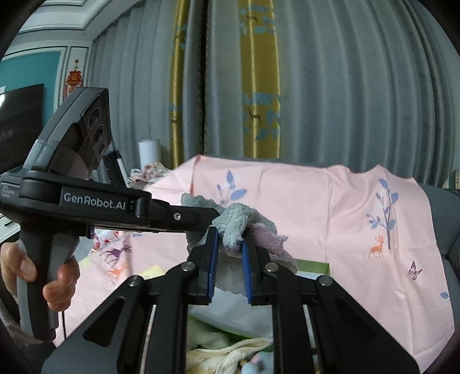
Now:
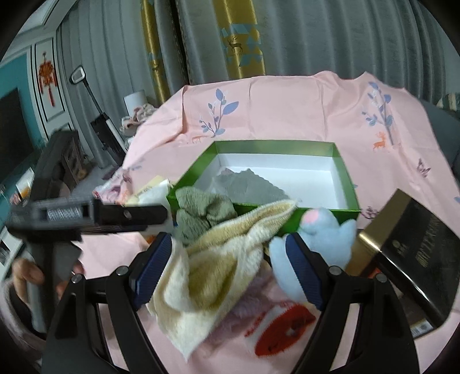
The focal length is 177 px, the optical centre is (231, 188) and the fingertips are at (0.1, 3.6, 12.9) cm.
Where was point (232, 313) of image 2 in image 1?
out of view
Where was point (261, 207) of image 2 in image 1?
[240, 342]
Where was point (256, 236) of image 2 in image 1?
[233, 357]
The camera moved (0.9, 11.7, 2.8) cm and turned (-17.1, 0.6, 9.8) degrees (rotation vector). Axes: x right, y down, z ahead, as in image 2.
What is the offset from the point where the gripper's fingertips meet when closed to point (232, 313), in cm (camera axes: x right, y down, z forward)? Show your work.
In image 1: out of view, so can't triangulate
Estimated depth ≈ 13.5 cm
Right of the camera ≈ 0.1 cm
Down from the camera ≈ 11.8 cm
From the fingertips = (right, down, depth) - fingertips = (0.1, 11.8, 13.5) - (0.1, 3.6, 12.9) = (0.0, 8.2, 0.6) cm
Between the fingers? no
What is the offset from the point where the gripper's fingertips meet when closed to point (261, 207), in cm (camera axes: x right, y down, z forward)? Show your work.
In image 1: (240, 342)
Lens distortion: too large to triangulate
Estimated depth ≈ 19.0 cm
Right of the camera = (x - centre x) × depth / focal length = (261 - 231) × 19.0 / 177 = 3.2 cm
Down from the camera = (y - centre y) × depth / focal length = (207 - 188) × 19.0 / 177 = 2.0 cm
From the fingertips = (right, down, depth) - fingertips = (3.2, 2.0, 19.0) - (0.1, 3.6, 12.9) = (3.1, -1.6, 6.1) cm
Between the fingers? no
